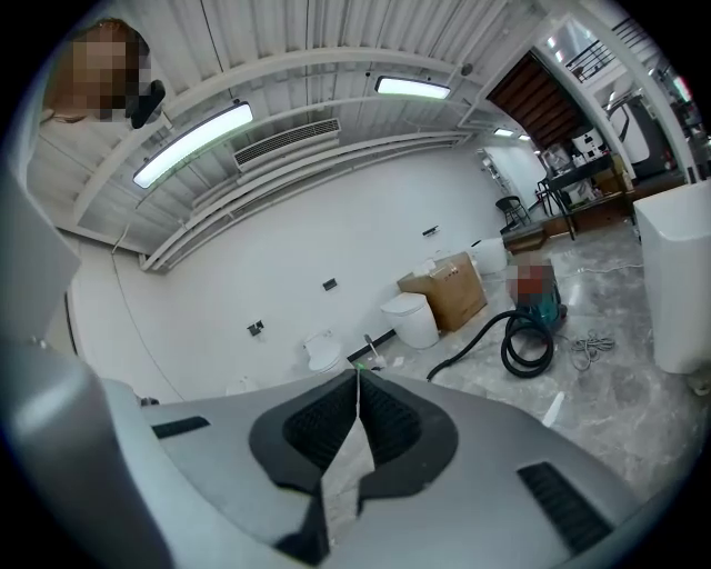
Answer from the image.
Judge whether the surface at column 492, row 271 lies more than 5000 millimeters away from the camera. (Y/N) N.
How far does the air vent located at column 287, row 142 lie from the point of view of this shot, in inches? Roughly 57.3 inches from the viewpoint.
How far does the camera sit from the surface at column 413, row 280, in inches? That's 71.3 inches.
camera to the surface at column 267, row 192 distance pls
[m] Depth: 1.980 meters.
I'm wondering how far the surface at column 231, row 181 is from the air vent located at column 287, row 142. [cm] roughly 84.3 centimeters
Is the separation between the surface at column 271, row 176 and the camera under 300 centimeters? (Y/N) Y.
